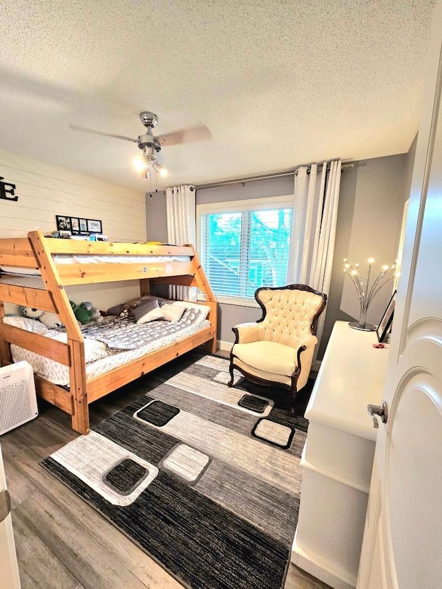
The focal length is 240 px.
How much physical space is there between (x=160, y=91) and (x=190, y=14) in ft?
1.80

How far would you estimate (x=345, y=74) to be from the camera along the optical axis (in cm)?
133

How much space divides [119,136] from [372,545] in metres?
2.84

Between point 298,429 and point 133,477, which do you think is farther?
point 298,429

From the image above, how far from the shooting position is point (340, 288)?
2859 mm

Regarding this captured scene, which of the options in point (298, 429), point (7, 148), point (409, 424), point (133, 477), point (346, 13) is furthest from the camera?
point (7, 148)

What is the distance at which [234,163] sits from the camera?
267 centimetres

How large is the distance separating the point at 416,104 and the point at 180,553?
115 inches

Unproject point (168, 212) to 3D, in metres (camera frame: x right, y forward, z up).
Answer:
(-0.80, 3.65, 1.24)

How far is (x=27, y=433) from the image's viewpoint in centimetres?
189

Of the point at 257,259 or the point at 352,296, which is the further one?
the point at 257,259

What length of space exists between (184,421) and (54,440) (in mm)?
973

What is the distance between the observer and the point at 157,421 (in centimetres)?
206

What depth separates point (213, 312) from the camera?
11.5 ft

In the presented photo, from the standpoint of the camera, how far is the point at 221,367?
3.06m

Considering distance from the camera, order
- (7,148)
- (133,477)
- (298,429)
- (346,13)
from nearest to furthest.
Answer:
(346,13) < (133,477) < (298,429) < (7,148)

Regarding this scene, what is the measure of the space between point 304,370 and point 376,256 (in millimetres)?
1512

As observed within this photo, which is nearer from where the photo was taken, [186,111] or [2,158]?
[186,111]

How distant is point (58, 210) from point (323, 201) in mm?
3168

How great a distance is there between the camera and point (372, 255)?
8.75 feet

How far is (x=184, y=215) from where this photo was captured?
356cm

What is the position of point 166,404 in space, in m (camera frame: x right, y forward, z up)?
(-0.52, 2.29, -1.04)

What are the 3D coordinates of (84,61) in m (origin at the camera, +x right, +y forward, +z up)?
(-0.72, 1.28, 1.23)
